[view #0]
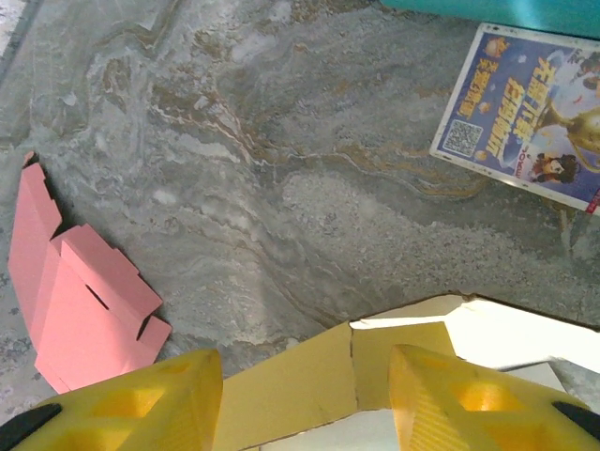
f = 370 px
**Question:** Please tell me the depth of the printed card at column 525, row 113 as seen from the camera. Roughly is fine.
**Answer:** 153 mm

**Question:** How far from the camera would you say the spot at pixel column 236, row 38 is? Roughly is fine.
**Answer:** 254 mm

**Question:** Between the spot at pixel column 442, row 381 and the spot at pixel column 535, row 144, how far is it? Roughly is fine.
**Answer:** 127 mm

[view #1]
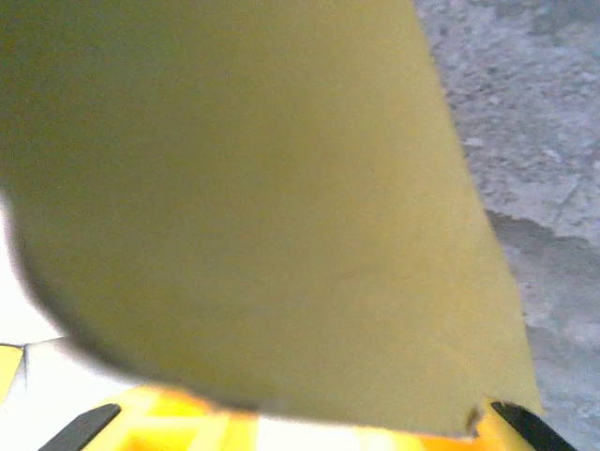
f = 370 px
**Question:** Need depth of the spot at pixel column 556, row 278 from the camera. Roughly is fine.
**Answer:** 82 mm

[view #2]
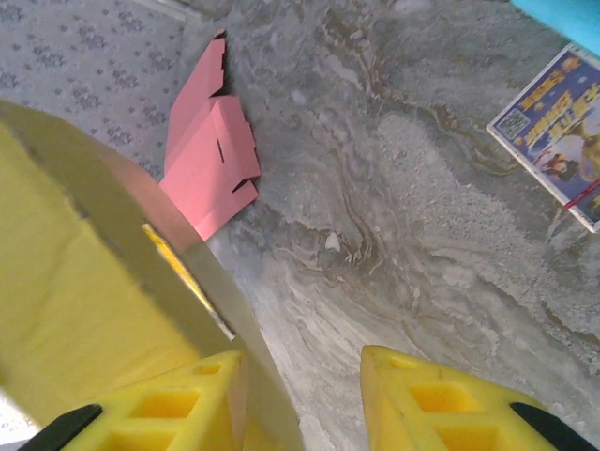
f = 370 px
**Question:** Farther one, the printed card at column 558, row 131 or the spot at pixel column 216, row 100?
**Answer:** the spot at pixel column 216, row 100

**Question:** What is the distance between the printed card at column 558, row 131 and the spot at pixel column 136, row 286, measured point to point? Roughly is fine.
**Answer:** 225 mm

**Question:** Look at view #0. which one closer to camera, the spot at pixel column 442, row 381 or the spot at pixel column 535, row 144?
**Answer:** the spot at pixel column 442, row 381

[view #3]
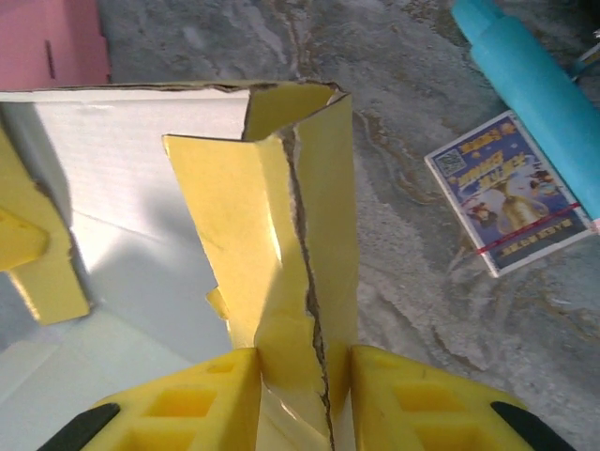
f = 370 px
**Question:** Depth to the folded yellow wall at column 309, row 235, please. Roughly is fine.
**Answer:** 65 mm

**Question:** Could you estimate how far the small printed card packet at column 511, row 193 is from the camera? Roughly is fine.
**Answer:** 222 mm

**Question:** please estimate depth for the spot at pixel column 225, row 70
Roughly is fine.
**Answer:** 323 mm

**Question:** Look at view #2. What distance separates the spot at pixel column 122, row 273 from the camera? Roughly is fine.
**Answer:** 81 mm

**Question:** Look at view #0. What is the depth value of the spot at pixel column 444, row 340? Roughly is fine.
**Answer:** 106 mm

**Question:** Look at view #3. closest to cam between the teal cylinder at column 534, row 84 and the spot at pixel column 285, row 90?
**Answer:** the spot at pixel column 285, row 90

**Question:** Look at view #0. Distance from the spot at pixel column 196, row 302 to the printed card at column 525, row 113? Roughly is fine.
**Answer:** 291 mm

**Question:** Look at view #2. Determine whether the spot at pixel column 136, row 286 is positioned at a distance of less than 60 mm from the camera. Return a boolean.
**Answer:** false

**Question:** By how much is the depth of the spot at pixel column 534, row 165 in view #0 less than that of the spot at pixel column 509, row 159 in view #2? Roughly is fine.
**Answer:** 83 mm

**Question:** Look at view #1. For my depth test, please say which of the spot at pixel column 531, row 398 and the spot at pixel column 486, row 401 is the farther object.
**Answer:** the spot at pixel column 531, row 398

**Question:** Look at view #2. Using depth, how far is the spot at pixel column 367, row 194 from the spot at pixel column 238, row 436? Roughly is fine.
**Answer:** 273 mm

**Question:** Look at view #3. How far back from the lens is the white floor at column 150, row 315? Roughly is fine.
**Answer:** 204 mm

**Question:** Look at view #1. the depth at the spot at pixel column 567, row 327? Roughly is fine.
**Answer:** 84 mm

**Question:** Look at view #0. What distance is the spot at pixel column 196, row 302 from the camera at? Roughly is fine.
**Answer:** 338 mm

